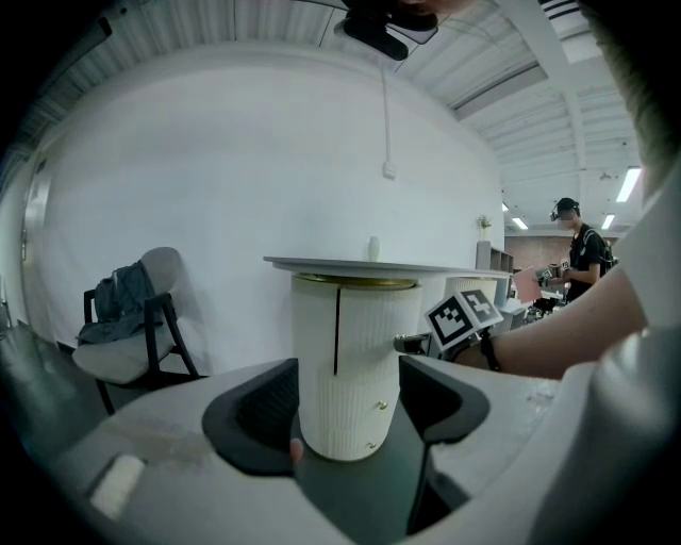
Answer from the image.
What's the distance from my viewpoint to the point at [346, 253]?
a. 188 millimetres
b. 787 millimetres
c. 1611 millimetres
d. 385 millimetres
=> b.
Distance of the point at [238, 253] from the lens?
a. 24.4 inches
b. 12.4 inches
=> a.
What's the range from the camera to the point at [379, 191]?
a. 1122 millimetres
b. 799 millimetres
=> b.
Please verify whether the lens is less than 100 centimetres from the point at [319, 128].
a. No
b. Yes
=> b.
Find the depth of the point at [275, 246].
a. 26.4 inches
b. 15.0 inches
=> a.
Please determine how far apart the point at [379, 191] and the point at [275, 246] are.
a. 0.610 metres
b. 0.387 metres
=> a.
